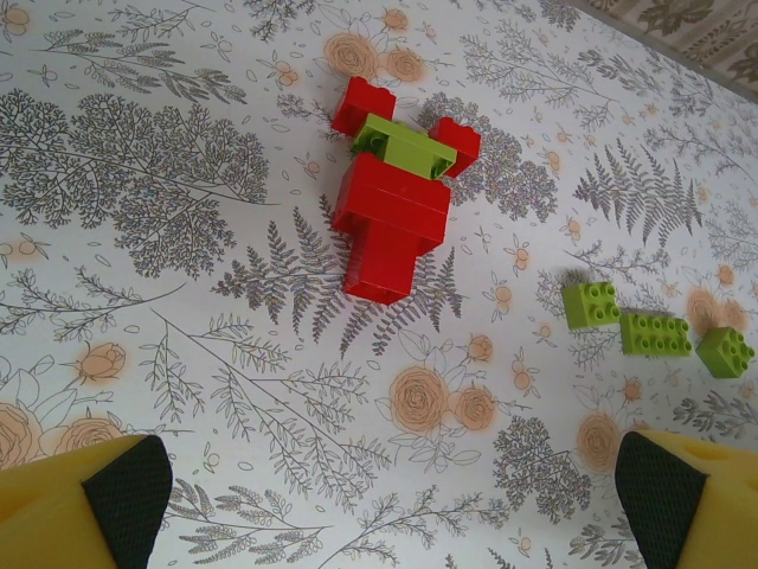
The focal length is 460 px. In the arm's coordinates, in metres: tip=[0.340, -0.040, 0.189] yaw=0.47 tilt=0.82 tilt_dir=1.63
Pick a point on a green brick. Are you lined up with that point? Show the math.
Green brick: at (403, 147)
Spot straight below the gripper: (264, 433)
Gap right in the image ≈ 0.069 m
Gap up in the image ≈ 0.167 m
Image right, in the arm's axes = (cos(yaw), sin(yaw)) = (cos(0.47), sin(0.47)) = (0.892, 0.453)
Image up, in the arm's axes = (-sin(yaw), cos(yaw)) = (-0.453, 0.892)
Move = gap right * image right + gap up * image up = 0.069 * (0.892, 0.453) + 0.167 * (-0.453, 0.892) = (-0.014, 0.180) m
Goal = tip + move = (0.340, -0.040) + (-0.014, 0.180) = (0.326, 0.140) m
Distance to move = sqrt((-0.014)^2 + 0.180^2) = 0.181 m
Lined up (within 0.02 m)? 0.181 >= 0.02, so no
